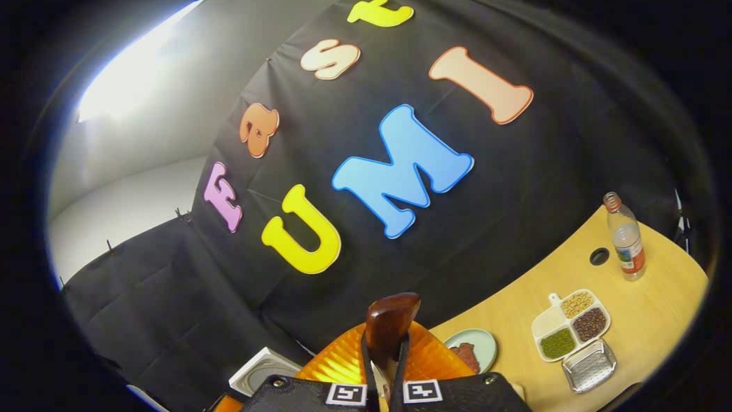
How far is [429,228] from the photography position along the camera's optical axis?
64.2cm

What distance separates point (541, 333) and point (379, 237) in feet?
1.835

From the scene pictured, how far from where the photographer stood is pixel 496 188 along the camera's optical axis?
21.50 inches

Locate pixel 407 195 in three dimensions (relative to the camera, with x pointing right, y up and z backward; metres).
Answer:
(0.120, 0.035, -0.651)

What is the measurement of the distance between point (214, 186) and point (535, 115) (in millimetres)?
1254

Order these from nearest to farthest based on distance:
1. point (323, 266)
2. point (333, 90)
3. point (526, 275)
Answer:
point (526, 275), point (333, 90), point (323, 266)

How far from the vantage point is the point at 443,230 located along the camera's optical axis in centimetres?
62.8

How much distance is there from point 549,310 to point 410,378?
484 mm

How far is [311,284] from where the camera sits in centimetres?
81.7

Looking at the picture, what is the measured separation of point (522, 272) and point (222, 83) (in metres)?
2.177

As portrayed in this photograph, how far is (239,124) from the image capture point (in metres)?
0.834

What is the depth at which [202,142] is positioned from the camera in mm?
1499

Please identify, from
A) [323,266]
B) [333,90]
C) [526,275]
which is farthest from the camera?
[323,266]

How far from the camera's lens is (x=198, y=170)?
0.952 m

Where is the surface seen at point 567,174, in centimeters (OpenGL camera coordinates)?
(56.8, 12.3, -44.5)

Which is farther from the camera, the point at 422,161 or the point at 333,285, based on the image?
the point at 333,285

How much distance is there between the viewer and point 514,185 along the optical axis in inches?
20.61

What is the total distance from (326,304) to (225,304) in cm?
50.3

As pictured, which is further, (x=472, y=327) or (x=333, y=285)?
(x=333, y=285)

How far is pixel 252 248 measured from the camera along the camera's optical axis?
0.846 metres

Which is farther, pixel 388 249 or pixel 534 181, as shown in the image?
pixel 388 249

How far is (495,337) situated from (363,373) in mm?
530

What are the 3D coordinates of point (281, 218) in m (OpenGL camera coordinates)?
(-0.323, -0.051, -0.814)
